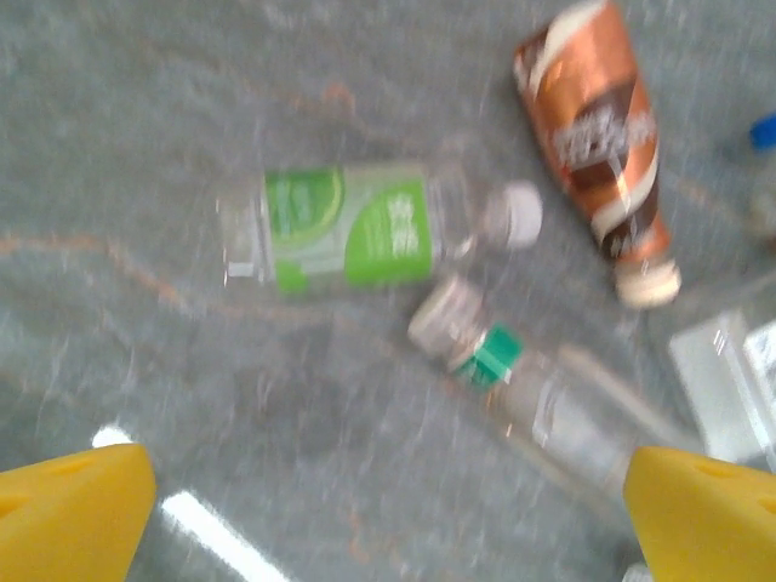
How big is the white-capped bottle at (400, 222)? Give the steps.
True size ≈ 15.6 cm
Edges: (223, 239), (541, 209)
Size in the image = √((541 − 223)² + (239 − 209)²) = 319 px
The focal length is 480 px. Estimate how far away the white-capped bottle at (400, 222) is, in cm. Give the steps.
Distance from the camera = focal length × true size ÷ size in the image = 480 × 15.6 ÷ 319 = 23.5 cm
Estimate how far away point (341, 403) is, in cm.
26.3
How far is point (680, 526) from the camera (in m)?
0.08
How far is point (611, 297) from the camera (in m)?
0.29
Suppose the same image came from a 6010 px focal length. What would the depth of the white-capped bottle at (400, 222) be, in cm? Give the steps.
Distance from the camera = focal length × true size ÷ size in the image = 6010 × 15.6 ÷ 319 = 293.9 cm
